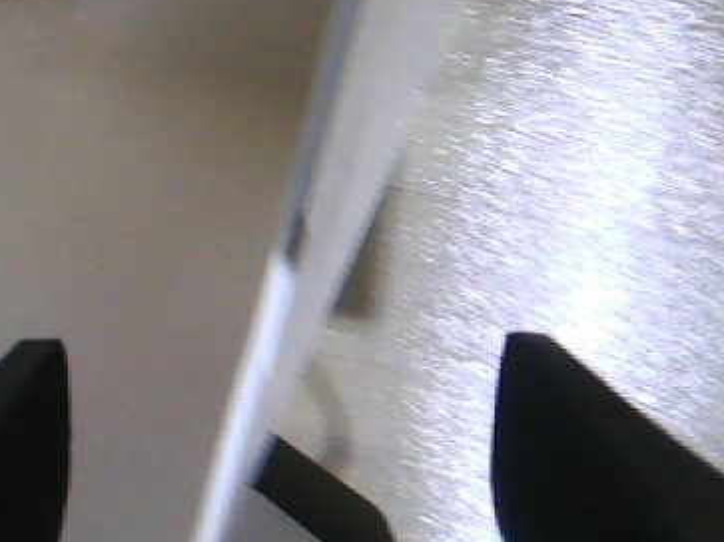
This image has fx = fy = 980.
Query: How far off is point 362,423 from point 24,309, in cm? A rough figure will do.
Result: 43
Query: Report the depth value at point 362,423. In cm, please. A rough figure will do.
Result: 70
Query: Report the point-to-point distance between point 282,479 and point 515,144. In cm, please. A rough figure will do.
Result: 26
